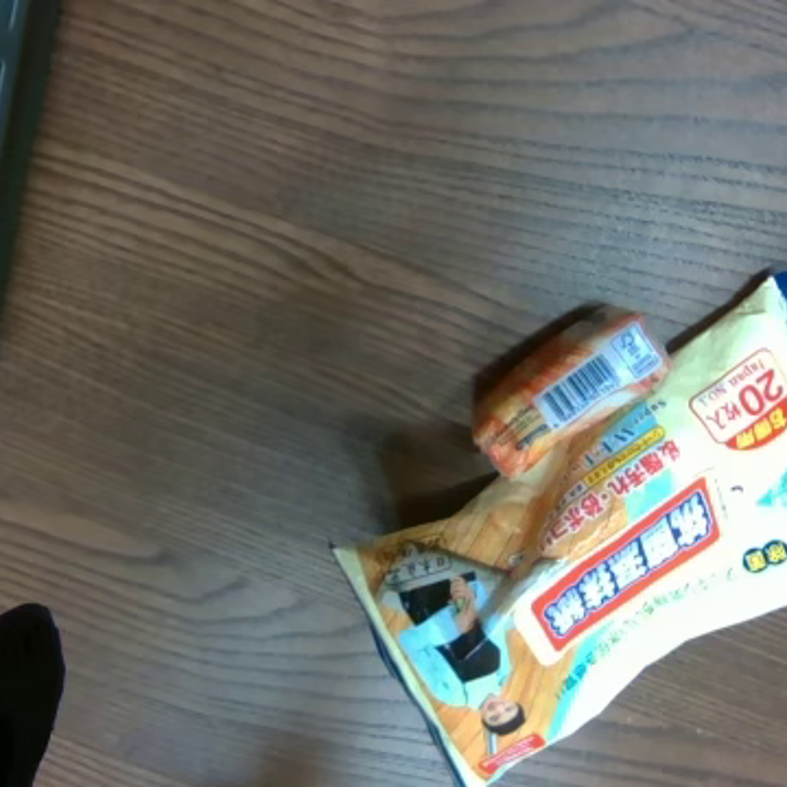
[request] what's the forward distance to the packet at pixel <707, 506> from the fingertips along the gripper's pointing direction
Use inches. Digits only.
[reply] 6.4
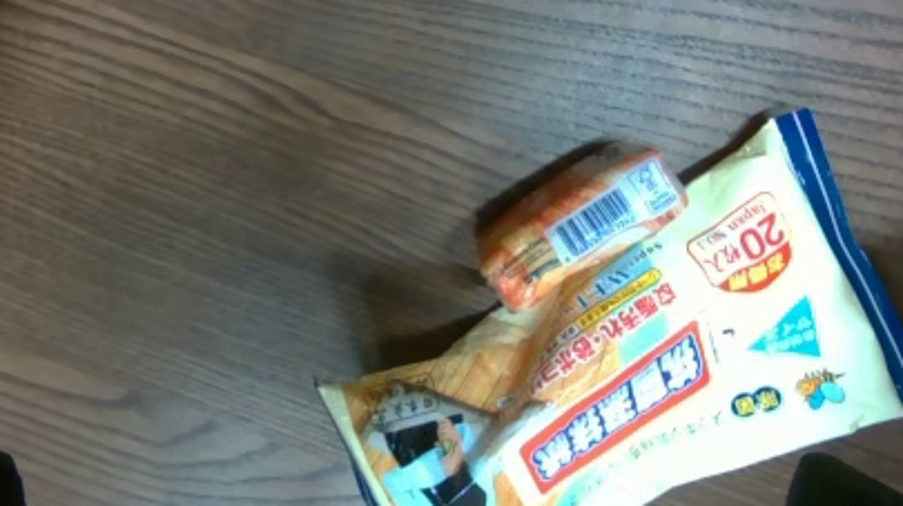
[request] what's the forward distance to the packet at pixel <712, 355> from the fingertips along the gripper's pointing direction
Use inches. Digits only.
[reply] 6.6
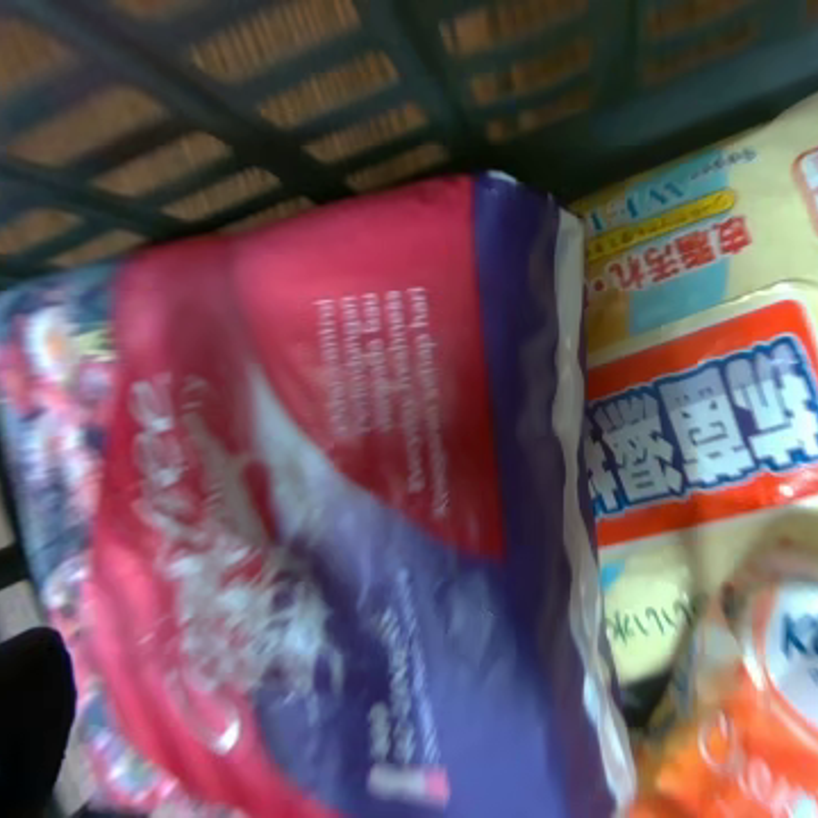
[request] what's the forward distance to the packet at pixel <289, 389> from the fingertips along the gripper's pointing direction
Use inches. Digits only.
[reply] 1.9
